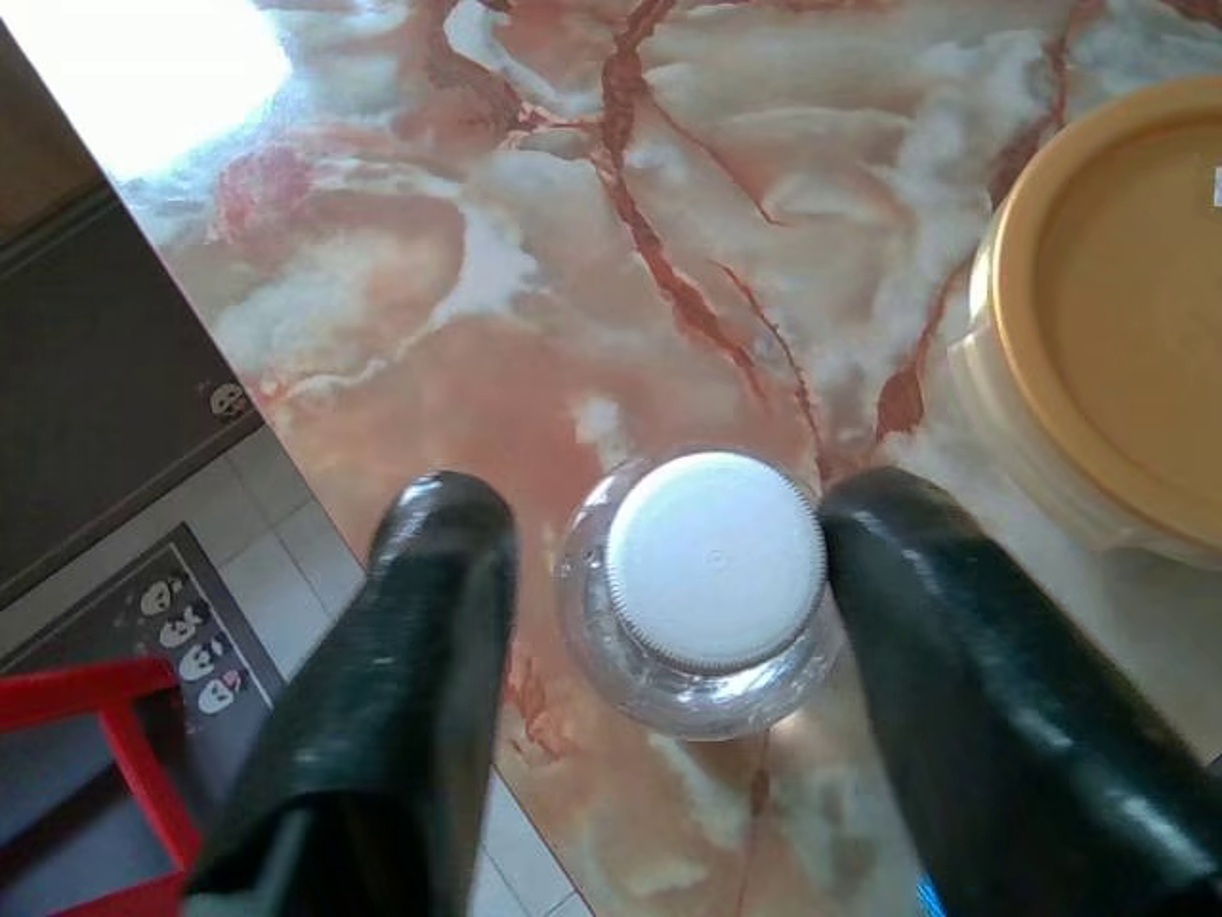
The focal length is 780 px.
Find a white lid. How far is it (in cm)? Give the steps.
Position in the image: (715, 539)
Edge pixels: (716, 451), (716, 667)
Apparent span = 667 − 451 = 216 px
Physical span ≈ 2.6 cm
Depth = focal length × physical span ÷ apparent span = 780 × 2.6 ÷ 216 = 9.4 cm
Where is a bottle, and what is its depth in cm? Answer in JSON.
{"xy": [697, 619], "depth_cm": 9.2}
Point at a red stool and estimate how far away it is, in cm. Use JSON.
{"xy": [104, 688], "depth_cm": 88.2}
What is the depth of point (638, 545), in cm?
9.6
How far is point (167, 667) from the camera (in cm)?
98.9
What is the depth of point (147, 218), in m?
0.285
